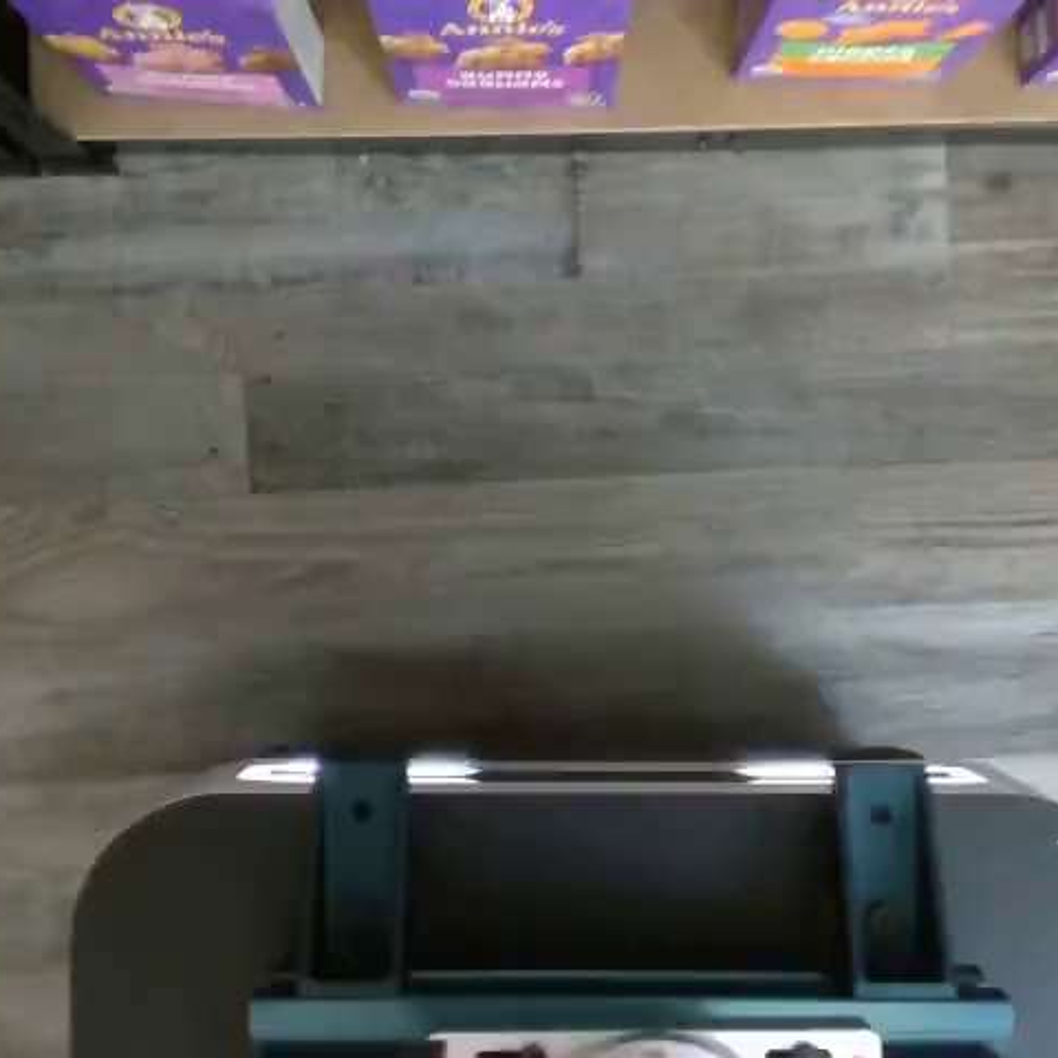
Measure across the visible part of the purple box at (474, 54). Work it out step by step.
Actual size ≈ 13.5 cm
Edges: (386, 54), (620, 54)
Size in pixels = 620 − 386 = 234 px
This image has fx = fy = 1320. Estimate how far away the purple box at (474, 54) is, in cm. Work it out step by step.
Distance = focal length × actual size / size in pixels = 1320 × 13.5 / 234 = 76.2 cm
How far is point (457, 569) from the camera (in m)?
0.947
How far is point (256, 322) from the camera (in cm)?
94.5
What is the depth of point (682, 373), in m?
0.949
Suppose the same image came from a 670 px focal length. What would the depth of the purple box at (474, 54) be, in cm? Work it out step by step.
Distance = focal length × actual size / size in pixels = 670 × 13.5 / 234 = 38.7 cm
